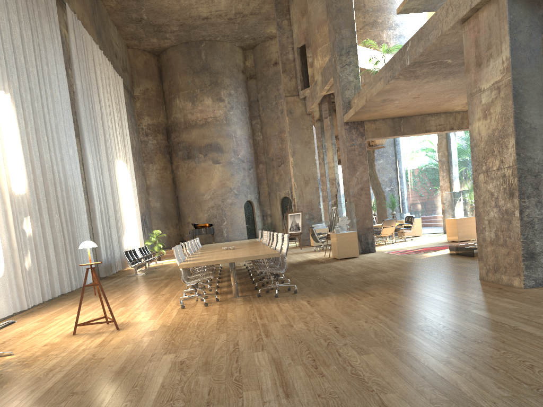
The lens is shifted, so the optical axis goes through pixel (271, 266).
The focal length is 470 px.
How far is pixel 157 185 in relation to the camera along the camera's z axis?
26.7m

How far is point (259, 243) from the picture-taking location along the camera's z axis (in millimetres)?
11420

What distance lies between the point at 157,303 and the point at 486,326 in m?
5.83

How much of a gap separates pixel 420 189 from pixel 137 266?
25.9 metres

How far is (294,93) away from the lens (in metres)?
20.2

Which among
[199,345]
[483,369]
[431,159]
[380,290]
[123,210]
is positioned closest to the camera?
[483,369]

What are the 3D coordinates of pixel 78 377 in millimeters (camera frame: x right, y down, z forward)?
(-1843, 1060, 4444)

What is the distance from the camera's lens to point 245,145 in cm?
2727

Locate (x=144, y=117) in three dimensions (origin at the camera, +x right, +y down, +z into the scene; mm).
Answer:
(-7148, -8397, 26229)

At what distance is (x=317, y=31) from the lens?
1722 centimetres

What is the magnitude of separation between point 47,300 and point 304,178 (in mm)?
12631

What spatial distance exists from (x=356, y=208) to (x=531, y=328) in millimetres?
9603

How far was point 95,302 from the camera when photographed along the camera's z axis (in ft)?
31.7

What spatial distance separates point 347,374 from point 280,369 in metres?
0.61

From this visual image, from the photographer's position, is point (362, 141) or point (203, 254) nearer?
point (203, 254)

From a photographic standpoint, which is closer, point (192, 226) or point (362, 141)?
point (362, 141)

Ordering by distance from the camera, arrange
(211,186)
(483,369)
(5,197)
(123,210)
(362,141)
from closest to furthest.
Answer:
1. (483,369)
2. (5,197)
3. (362,141)
4. (123,210)
5. (211,186)

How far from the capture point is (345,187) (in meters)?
14.1

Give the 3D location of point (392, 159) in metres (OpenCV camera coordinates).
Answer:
(5.23, -4.65, 20.21)

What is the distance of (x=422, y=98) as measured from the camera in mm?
11479

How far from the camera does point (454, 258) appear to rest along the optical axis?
10.2 meters

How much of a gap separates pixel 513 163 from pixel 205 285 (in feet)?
21.6

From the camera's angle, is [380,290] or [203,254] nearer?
[380,290]
